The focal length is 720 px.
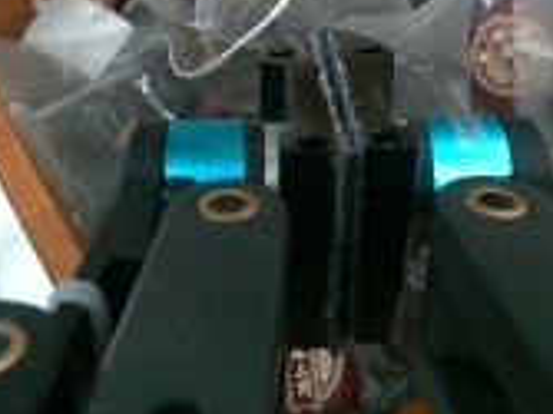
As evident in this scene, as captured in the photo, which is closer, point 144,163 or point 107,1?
point 144,163

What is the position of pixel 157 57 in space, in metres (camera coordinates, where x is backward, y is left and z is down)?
(-0.145, 0.025, -0.031)

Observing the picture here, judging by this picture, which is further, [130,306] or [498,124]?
[498,124]

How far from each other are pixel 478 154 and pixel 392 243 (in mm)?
16

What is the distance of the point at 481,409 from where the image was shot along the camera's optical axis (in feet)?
0.255

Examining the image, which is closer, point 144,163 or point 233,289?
point 233,289

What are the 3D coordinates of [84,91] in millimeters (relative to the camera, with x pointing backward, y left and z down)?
(-152, 41, -25)

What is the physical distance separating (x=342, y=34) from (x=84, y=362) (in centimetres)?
6.9

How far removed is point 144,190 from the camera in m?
0.092

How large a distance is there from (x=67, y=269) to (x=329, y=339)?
4.7cm

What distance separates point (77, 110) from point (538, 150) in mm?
96

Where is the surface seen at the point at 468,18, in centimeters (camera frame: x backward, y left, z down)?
(-13.1, -3.6, -3.5)

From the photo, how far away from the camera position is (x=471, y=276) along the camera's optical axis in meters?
0.070

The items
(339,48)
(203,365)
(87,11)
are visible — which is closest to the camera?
(203,365)

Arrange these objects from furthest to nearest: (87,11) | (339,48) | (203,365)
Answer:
(87,11) > (339,48) > (203,365)

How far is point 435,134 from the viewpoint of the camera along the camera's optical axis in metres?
0.094

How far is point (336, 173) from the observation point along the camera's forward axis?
0.089 meters

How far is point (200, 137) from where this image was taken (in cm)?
9.7

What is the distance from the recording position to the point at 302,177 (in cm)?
8.9

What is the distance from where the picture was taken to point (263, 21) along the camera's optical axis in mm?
135

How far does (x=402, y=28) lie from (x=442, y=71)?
0.037ft

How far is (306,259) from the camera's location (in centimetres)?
9.5

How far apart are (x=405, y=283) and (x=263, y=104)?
3.6 centimetres
